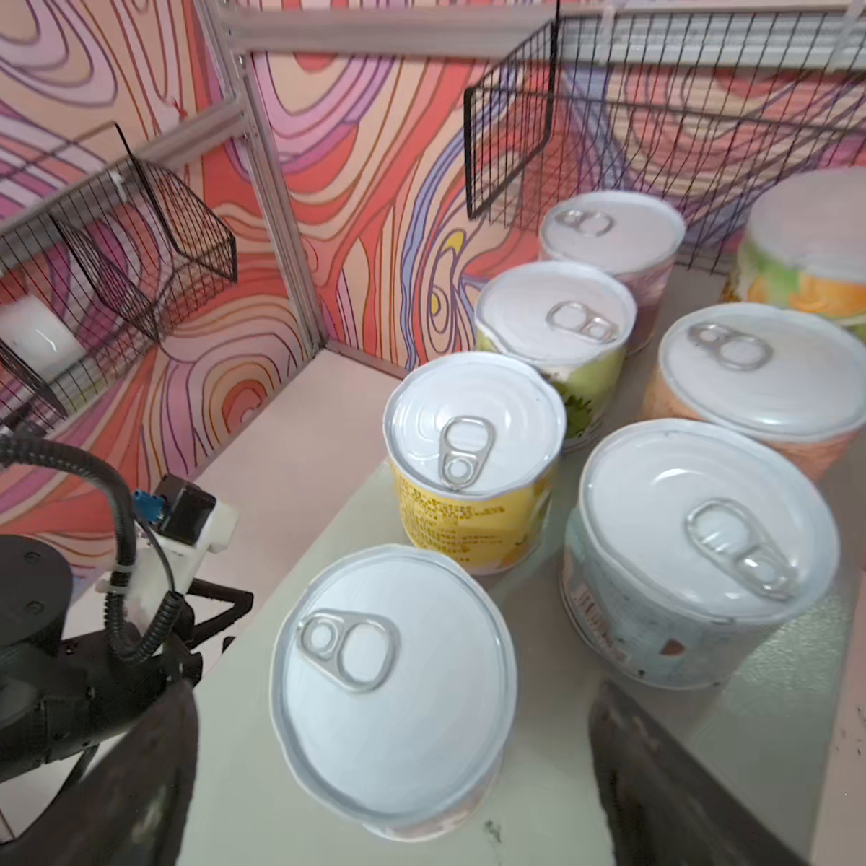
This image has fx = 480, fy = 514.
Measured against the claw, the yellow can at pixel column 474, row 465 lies right.
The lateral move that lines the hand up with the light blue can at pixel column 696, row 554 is 10.2cm to the right.
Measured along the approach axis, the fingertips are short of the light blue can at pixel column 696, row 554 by 6.0cm.
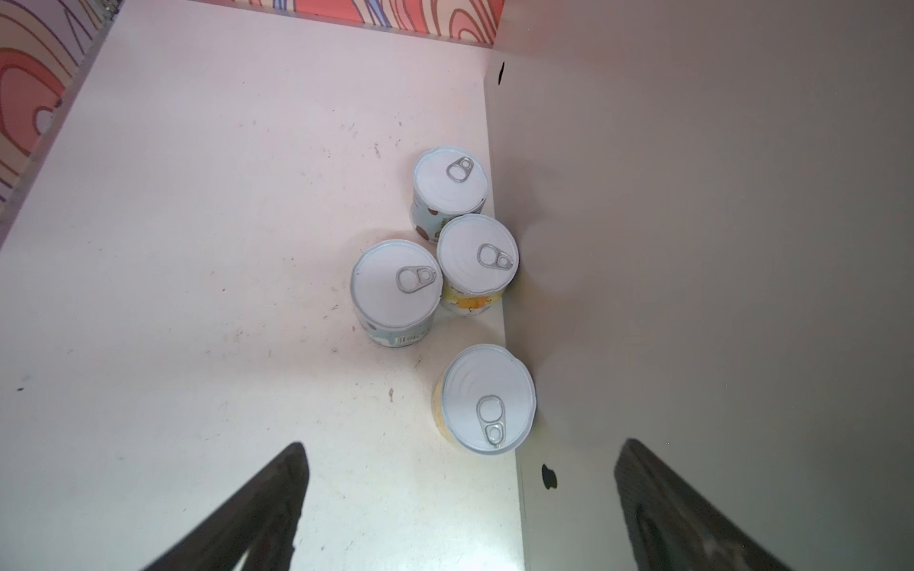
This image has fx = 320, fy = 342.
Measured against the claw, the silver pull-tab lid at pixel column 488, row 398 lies right.
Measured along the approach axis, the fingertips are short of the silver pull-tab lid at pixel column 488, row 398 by 11.7cm.
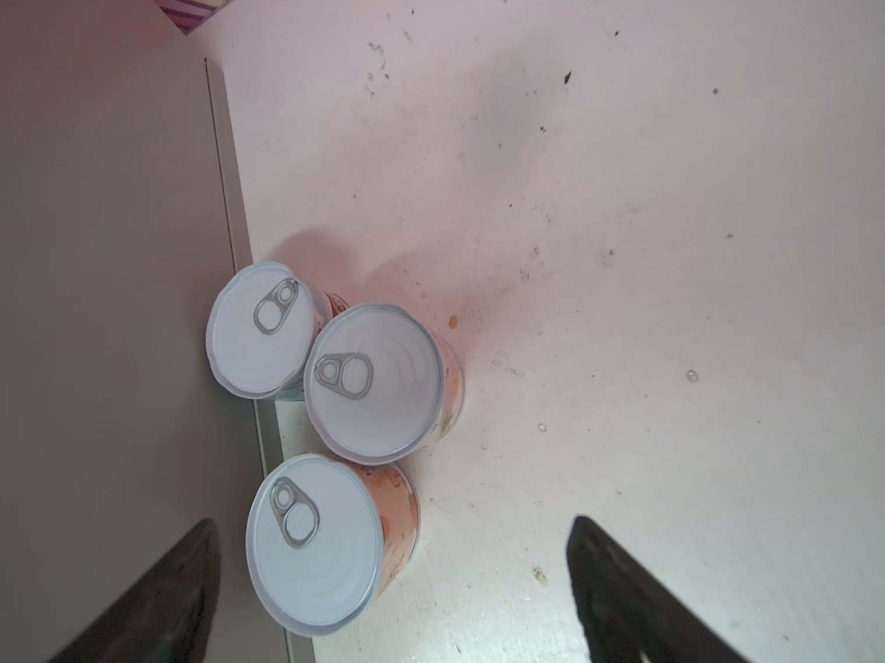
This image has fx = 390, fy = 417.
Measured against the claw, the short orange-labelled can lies left.
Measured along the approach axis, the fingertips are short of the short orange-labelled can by 6.2cm.
